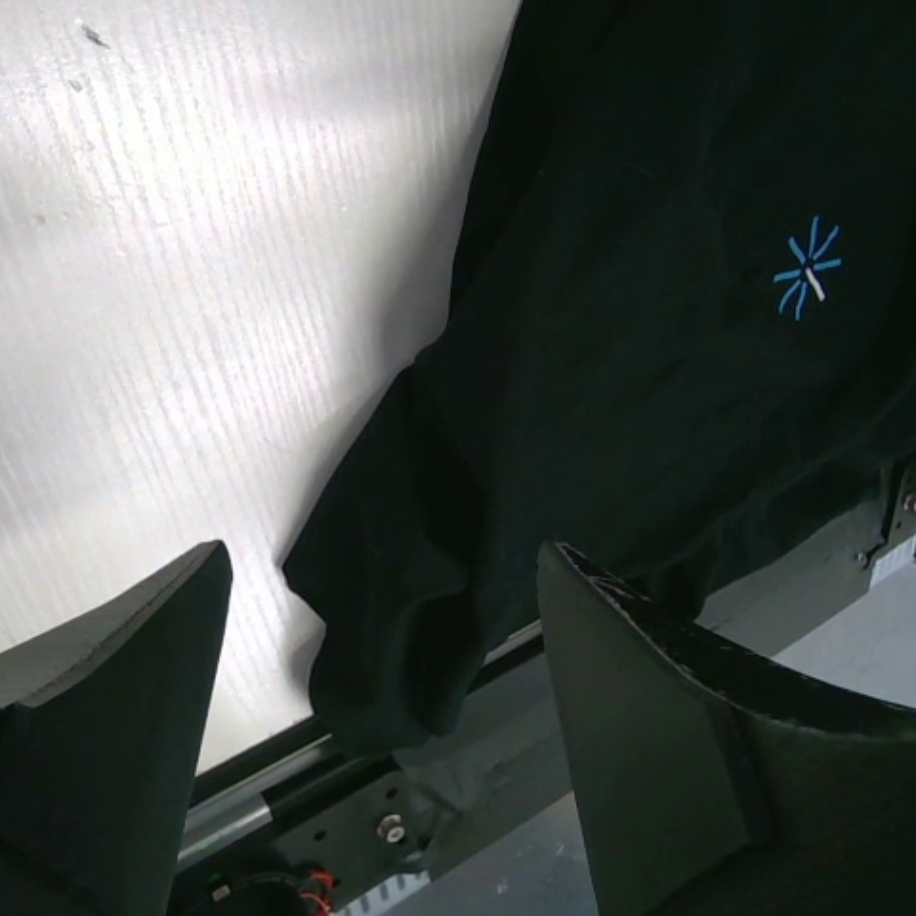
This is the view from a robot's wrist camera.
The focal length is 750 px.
Prompt: Holding the gripper still, which way must the logo at pixel (808, 268) be shifted, left or right as the camera sees it, to end up at the gripper?
Response: left

Prompt: Where should a robot be, left or right of the t-shirt at pixel (670, 344), to pull it away from the side edge of the picture it's nearest?
Response: left

Prompt: Turning the image 90 degrees clockwise, in which half would the t-shirt at pixel (670, 344) land, top or bottom?
Response: bottom

